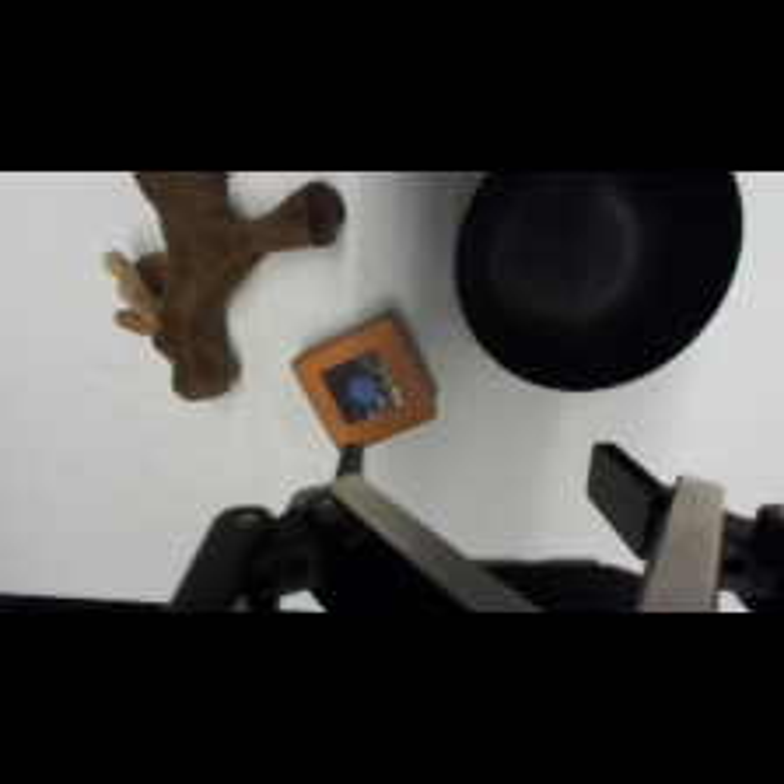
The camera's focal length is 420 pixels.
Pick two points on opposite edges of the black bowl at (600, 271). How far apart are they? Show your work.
True size ≈ 18.2 cm
Edge pixels: (456, 281), (729, 281)
Apparent size = 729 - 456 = 273 px
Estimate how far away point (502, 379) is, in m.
0.368
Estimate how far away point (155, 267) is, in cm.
33.4
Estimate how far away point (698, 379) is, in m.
0.357
